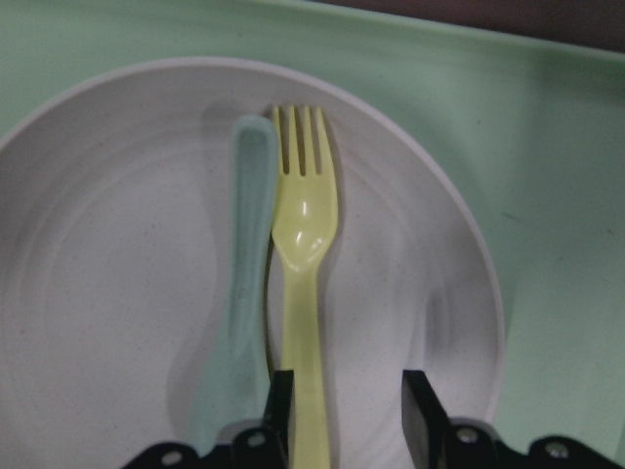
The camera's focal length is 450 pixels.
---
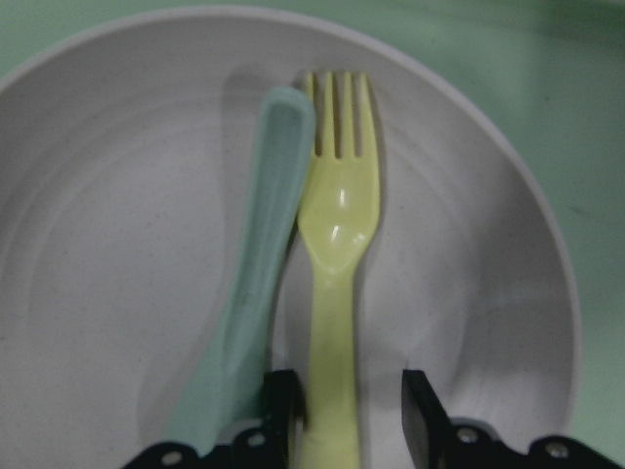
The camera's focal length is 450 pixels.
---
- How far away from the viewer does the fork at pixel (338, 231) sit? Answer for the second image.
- 14.2 centimetres
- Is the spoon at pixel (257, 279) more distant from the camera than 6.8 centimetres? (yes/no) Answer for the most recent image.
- yes
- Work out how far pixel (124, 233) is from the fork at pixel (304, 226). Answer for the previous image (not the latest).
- 6.9 centimetres
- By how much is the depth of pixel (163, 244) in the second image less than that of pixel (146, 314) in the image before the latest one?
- 3.0 centimetres
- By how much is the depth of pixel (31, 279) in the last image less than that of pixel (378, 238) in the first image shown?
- 2.8 centimetres
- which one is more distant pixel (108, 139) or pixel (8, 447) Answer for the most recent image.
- pixel (8, 447)
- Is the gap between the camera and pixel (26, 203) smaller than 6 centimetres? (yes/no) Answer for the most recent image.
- no
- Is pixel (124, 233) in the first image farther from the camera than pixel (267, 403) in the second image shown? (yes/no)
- yes
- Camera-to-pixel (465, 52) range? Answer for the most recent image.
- 14.3 centimetres
